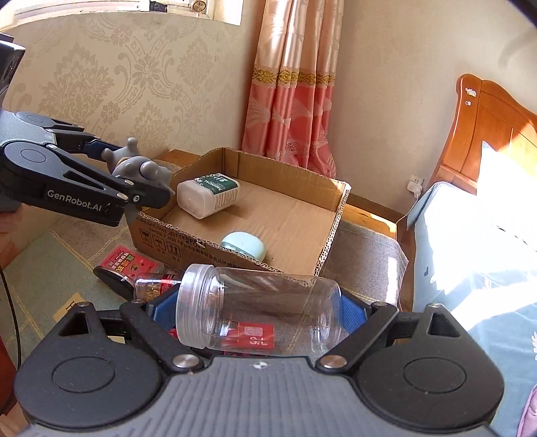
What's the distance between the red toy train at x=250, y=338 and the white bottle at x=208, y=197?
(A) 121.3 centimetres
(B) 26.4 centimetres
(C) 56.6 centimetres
(B)
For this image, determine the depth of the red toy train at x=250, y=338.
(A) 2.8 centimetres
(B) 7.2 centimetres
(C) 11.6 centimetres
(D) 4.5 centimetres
(C)
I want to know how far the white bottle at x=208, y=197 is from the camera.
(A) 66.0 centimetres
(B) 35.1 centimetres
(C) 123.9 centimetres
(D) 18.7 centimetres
(B)
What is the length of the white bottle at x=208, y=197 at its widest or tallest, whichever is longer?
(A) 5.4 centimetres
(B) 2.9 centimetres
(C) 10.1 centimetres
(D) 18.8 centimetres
(C)
